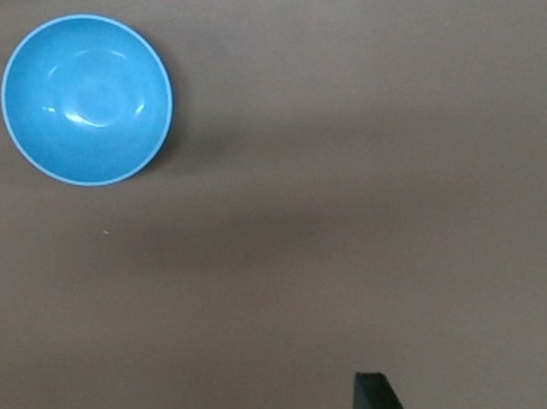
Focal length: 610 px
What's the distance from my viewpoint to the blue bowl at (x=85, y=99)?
20.1 inches
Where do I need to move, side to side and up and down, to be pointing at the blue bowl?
left 3.9 inches, up 3.2 inches
